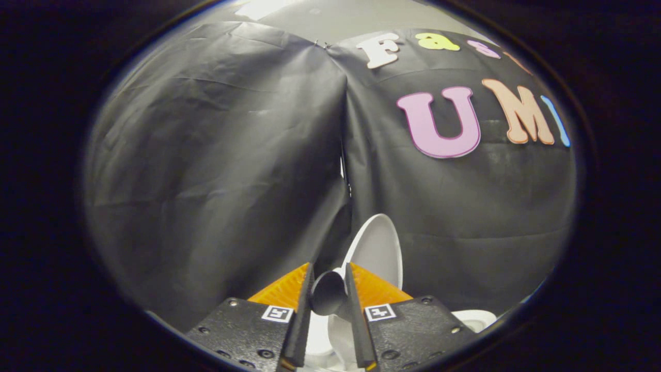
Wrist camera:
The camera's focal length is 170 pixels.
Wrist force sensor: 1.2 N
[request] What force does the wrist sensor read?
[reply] 1.2 N
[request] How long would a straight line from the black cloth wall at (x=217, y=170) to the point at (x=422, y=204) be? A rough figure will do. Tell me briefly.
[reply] Just about 611 millimetres.
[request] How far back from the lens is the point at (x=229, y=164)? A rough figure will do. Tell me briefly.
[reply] Depth: 342 millimetres.
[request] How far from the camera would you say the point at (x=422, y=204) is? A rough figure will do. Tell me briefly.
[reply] Depth: 502 millimetres.
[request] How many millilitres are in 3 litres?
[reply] There are 3,000 millilitres in 3 litres.
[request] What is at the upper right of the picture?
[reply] Colourful cut-out letters on a black cloth backdrop.
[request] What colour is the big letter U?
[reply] Pinkish purple
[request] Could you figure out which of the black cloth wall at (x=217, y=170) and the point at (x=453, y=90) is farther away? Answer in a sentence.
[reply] The point at (x=453, y=90), it's more distant.
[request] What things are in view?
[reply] A black cloth backdrop, colourful letters, a gripper with orange and black fingers, and some white objects including a round, dish-like one.
